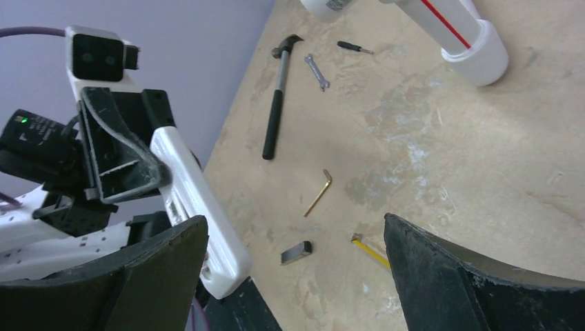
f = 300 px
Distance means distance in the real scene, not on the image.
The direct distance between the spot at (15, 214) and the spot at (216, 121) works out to 46.5 centimetres.
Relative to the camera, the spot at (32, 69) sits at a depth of 57.5 centimetres.
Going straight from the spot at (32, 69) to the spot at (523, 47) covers 77.7 centimetres.
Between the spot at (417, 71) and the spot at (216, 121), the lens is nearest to the spot at (417, 71).
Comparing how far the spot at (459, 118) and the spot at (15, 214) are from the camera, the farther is the spot at (15, 214).
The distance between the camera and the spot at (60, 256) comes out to 43.4 centimetres.
